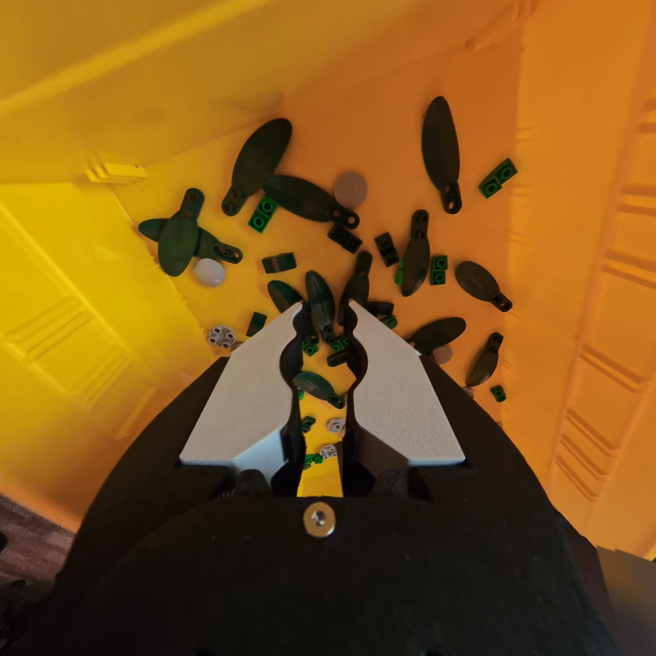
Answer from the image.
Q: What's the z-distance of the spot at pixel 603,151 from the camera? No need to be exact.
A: 95 mm
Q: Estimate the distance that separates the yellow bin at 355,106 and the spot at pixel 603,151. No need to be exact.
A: 92 mm
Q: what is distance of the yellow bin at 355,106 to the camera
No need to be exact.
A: 115 mm
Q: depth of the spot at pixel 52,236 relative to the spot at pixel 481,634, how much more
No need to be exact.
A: 58 mm
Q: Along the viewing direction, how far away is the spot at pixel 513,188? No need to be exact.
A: 136 mm
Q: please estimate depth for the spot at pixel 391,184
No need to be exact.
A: 132 mm
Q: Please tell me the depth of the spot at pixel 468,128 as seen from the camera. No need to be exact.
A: 122 mm
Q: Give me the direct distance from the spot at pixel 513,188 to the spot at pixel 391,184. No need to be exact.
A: 62 mm
